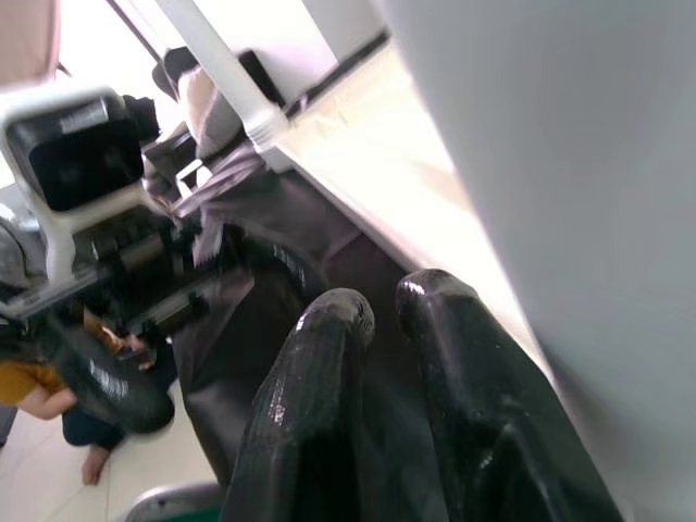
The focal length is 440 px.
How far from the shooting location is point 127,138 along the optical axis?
0.17 meters

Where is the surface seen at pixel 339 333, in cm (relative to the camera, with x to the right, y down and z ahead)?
(-0.1, 1.3, 7.3)

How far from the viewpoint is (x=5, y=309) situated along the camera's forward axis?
0.553 feet

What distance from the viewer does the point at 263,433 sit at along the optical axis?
60mm

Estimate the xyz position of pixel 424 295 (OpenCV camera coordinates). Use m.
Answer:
(0.014, 0.008, 0.082)

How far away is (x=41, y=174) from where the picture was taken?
0.16 m

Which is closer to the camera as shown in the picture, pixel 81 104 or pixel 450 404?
pixel 450 404

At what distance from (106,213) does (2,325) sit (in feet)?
0.19

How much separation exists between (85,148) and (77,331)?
7.0 cm

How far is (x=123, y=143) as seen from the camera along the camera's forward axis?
172 millimetres

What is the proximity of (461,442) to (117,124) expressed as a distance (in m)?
0.17

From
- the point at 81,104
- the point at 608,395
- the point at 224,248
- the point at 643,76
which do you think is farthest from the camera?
the point at 224,248

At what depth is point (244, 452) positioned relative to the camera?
0.06 m

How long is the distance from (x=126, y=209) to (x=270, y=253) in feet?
0.22

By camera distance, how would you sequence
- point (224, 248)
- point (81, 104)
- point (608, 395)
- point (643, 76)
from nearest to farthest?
point (643, 76)
point (608, 395)
point (81, 104)
point (224, 248)

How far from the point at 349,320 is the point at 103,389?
0.403 ft

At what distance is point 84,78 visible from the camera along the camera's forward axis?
0.548ft

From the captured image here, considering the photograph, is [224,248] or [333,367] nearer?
[333,367]

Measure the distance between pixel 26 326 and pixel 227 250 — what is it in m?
0.09

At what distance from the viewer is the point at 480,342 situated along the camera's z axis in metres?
0.07

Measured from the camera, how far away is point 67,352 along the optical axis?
163 millimetres

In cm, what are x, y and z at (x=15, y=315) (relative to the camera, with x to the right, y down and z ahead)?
(-12.6, 2.3, 16.7)

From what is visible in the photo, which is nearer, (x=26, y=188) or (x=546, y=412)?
(x=546, y=412)
